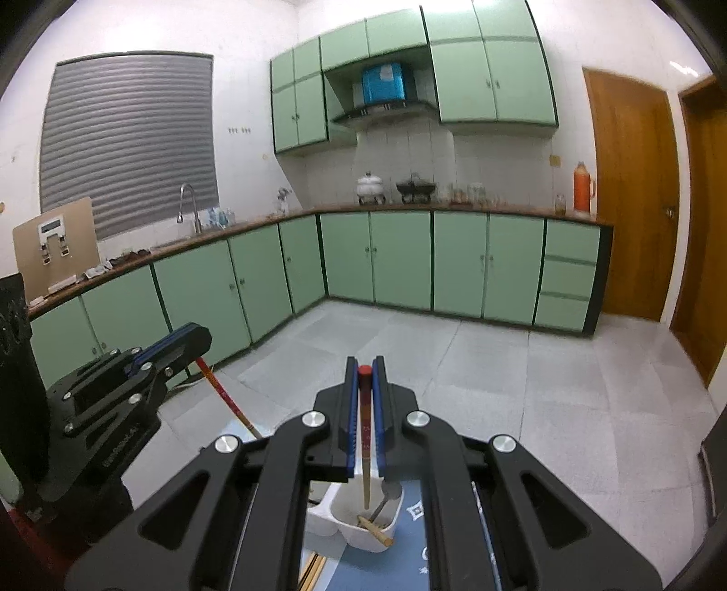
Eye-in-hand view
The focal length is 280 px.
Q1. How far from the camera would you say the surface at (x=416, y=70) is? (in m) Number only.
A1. 1.73

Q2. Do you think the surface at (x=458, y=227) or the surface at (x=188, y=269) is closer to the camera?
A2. surface at (x=188, y=269)

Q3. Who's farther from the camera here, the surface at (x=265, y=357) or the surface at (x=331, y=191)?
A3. surface at (x=331, y=191)

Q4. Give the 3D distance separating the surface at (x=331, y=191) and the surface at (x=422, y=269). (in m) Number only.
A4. 1.34

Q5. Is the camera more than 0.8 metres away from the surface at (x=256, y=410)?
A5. Yep

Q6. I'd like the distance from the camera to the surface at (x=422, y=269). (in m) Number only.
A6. 1.88

